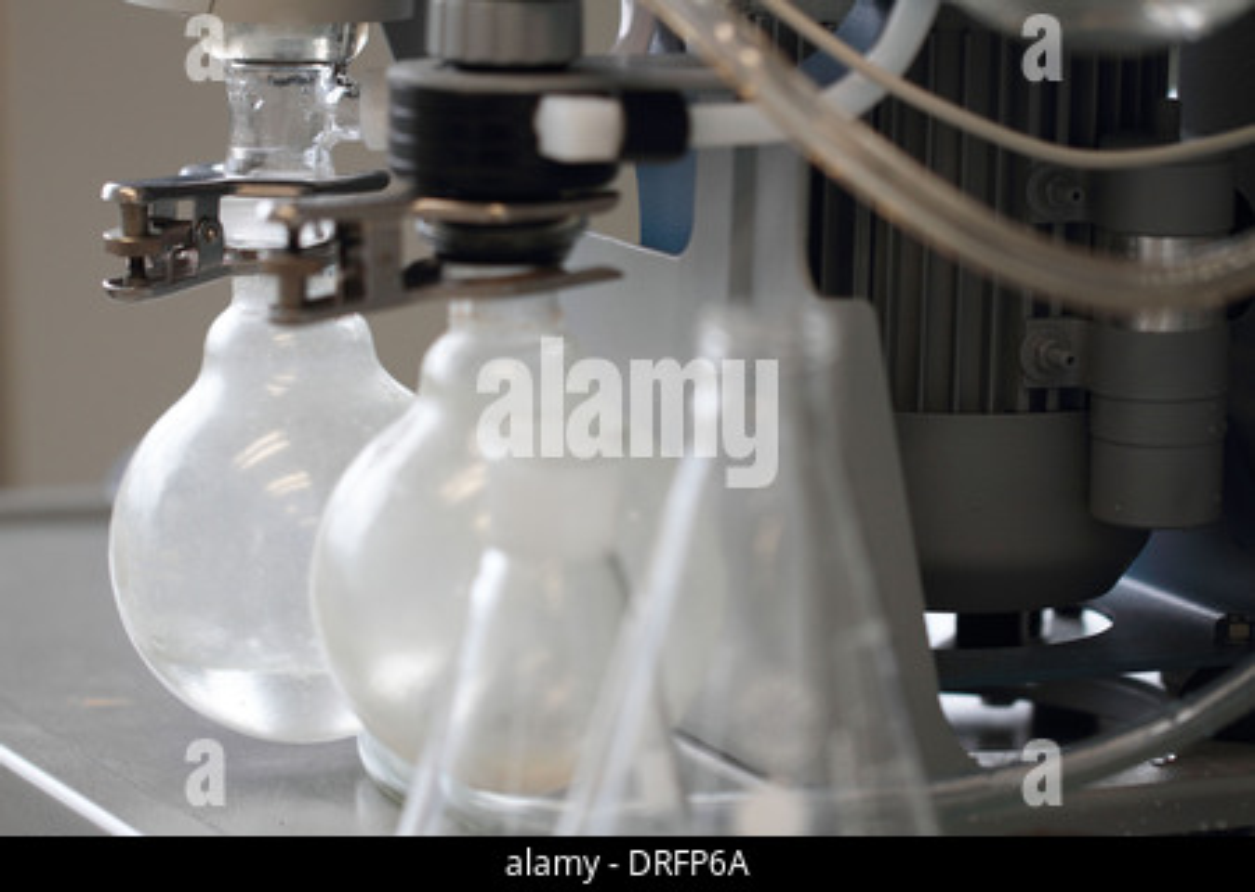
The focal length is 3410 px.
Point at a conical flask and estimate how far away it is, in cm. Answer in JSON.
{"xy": [776, 625], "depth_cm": 93.3}
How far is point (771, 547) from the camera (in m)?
0.93
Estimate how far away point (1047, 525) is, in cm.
120.1
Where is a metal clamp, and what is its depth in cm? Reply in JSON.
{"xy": [419, 277], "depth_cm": 104.3}
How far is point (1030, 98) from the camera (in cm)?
117.9
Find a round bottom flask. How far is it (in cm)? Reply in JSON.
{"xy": [249, 519], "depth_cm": 116.3}
